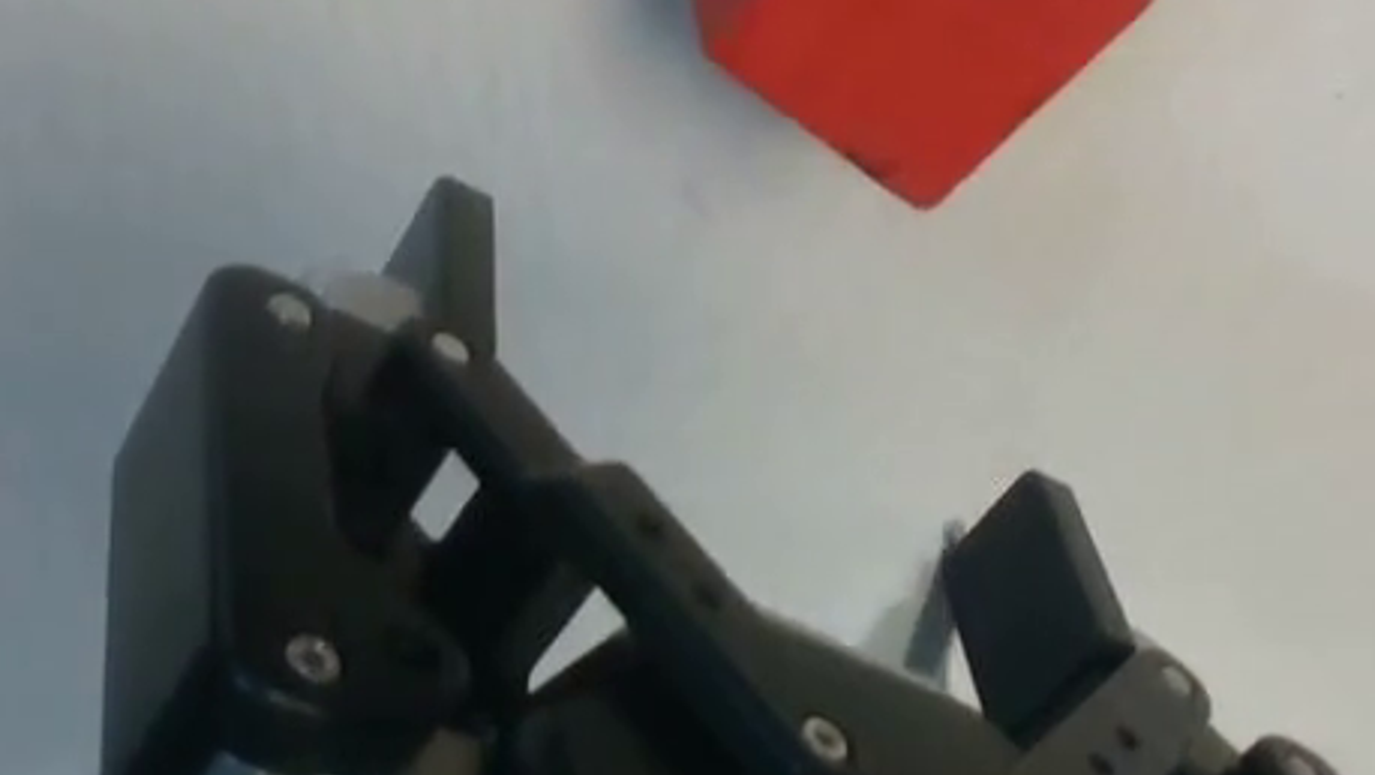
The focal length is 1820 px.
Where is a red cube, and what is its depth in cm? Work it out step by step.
Location: (917, 13)
Opposite edges: (701, 43), (1109, 43)
Size in pixels = 1109 − 701 = 408 px
Real size ≈ 6.1 cm
Depth = focal length × real size / size in pixels = 1820 × 6.1 / 408 = 27.2 cm
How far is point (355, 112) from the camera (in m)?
0.345
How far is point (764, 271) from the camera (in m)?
0.367
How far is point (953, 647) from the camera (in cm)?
42.9
